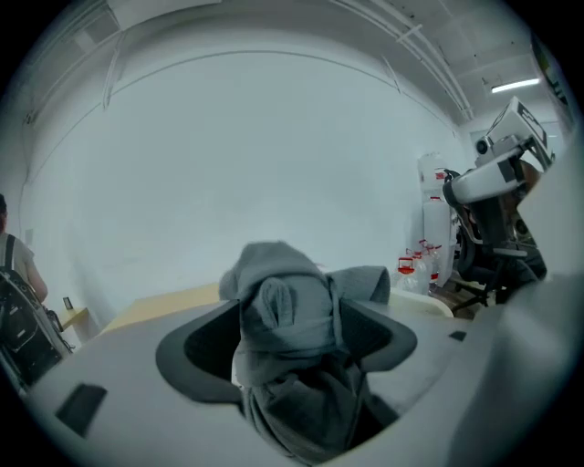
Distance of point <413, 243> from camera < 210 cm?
Yes
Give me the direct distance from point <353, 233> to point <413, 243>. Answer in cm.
87.6
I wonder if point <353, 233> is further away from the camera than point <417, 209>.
No
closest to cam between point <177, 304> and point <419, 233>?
point <177, 304>
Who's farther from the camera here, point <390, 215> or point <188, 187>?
point <390, 215>
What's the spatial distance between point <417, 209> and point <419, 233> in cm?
26.0
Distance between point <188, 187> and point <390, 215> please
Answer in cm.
137.0
